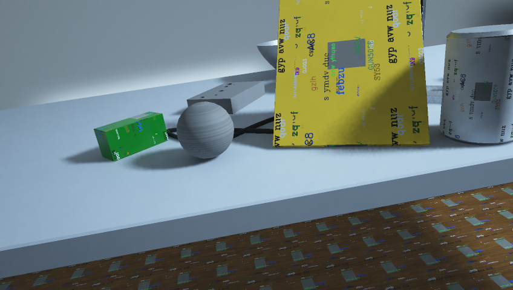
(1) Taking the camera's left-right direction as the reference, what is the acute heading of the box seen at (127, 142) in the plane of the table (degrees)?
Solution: 48°.
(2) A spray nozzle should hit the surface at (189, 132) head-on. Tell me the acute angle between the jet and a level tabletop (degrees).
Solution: 14°.
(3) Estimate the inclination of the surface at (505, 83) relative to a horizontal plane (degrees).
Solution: 90°.
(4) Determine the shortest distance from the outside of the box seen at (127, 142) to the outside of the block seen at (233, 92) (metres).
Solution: 0.12 meters.
